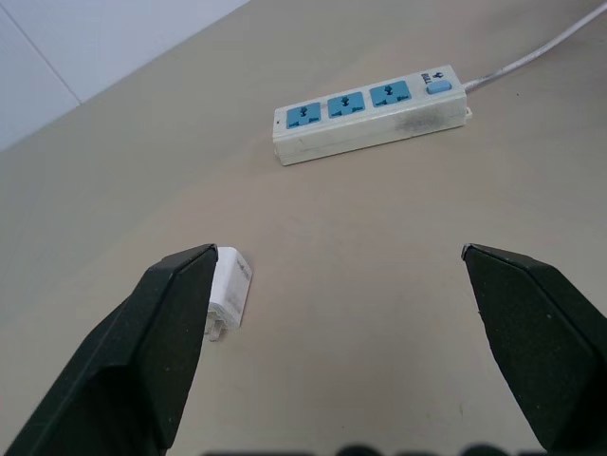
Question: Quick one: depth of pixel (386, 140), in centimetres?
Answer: Looks like 33.7 centimetres.

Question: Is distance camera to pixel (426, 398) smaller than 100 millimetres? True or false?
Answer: False.

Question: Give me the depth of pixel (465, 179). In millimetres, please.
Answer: It's roughly 294 millimetres from the lens.

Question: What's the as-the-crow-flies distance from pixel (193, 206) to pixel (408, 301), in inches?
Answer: It's about 8.8 inches.

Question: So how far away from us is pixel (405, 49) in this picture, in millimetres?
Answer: I'd say 433 millimetres.

